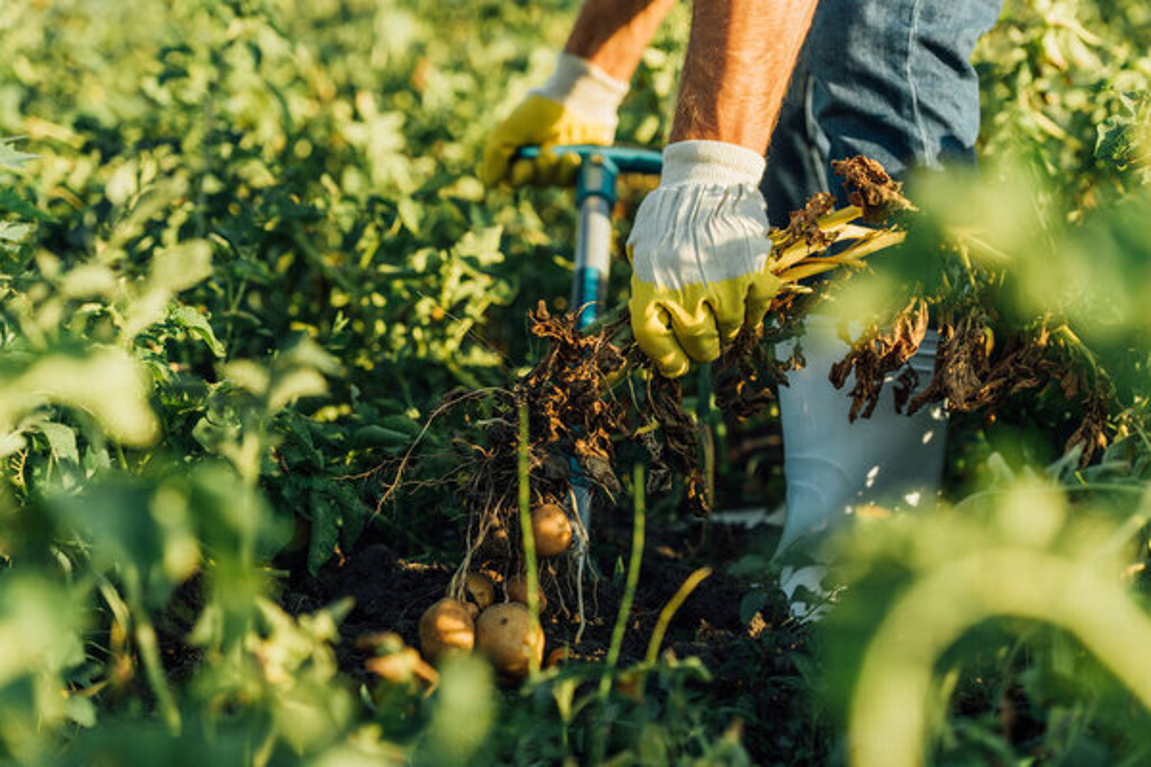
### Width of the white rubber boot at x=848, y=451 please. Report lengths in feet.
0.5 ft

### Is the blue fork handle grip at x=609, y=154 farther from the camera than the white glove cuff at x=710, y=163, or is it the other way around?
the blue fork handle grip

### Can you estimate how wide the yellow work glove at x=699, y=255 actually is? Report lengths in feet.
0.4 ft

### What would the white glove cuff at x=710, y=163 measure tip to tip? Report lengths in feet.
0.3 ft

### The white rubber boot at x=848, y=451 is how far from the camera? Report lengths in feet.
4.5 ft

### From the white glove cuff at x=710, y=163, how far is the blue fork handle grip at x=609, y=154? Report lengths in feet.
0.8 ft

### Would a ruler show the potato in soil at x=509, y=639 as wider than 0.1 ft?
yes

